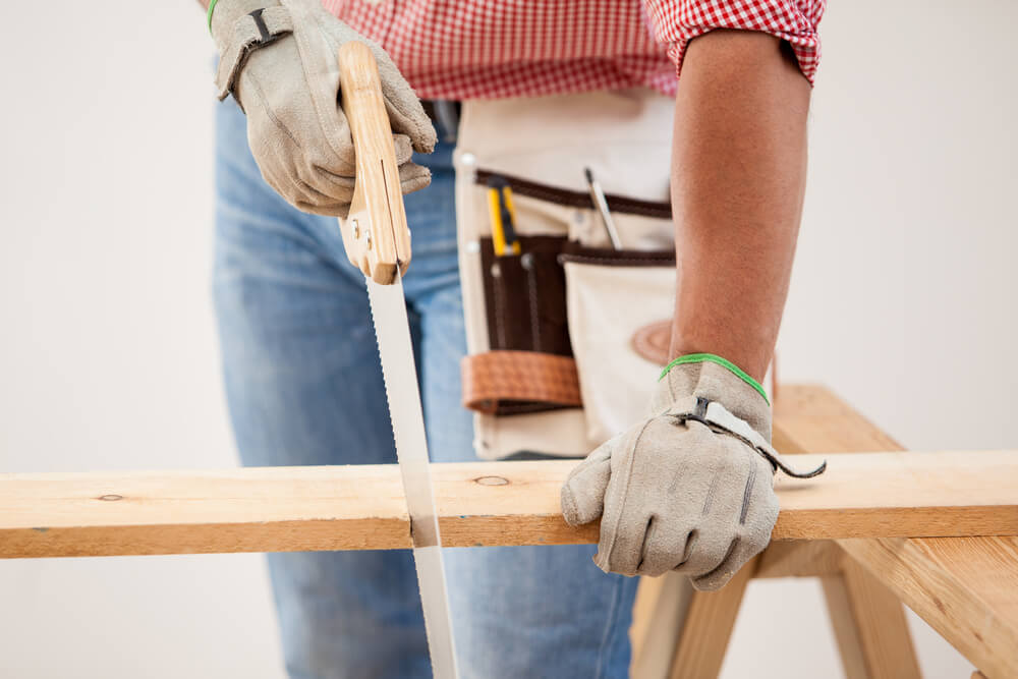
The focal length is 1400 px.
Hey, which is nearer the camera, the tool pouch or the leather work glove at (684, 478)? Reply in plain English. Between the tool pouch and the leather work glove at (684, 478), the one that comes first in depth is the leather work glove.
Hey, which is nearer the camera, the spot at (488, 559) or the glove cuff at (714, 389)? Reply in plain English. Between the spot at (488, 559) and the glove cuff at (714, 389), the one that comes first in depth is the glove cuff at (714, 389).
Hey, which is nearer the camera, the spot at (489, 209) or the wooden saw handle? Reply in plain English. Between the spot at (489, 209) and the wooden saw handle, the one that comes first in depth is the wooden saw handle.
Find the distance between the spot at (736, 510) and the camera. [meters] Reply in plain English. The distance between the camera and the spot at (736, 510) comes out to 0.907 m.
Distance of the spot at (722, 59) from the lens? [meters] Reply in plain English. The spot at (722, 59) sits 0.921 m from the camera.
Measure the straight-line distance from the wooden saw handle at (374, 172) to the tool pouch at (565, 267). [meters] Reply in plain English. As the crow flies, the wooden saw handle at (374, 172) to the tool pouch at (565, 267) is 0.350 m.
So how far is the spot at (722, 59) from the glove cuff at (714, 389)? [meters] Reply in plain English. A string stretched from the spot at (722, 59) to the glove cuff at (714, 389) would measure 0.218 m.
